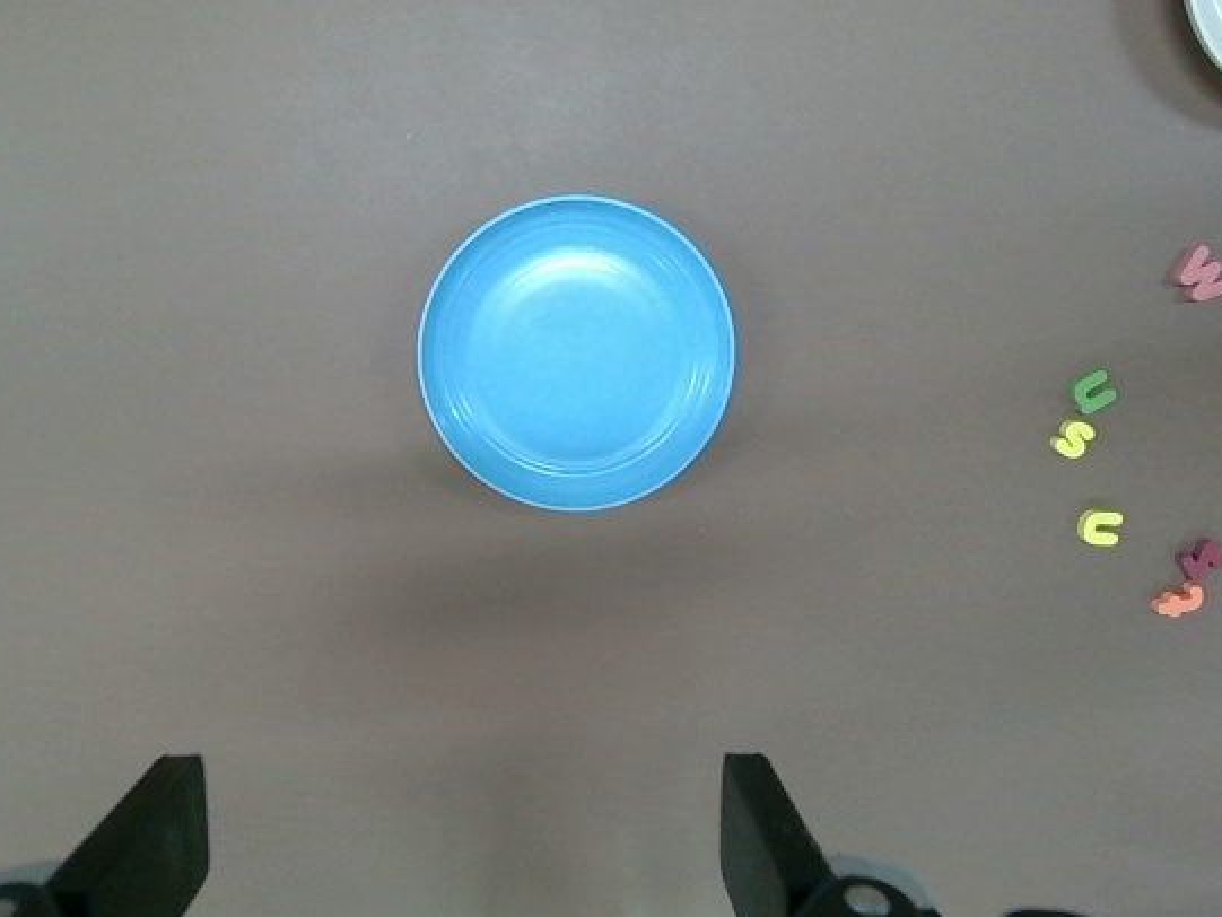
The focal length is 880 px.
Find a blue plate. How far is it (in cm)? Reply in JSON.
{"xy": [577, 337], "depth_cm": 56.1}
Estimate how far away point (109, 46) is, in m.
0.533
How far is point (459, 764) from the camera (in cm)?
63.2
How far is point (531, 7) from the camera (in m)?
0.525
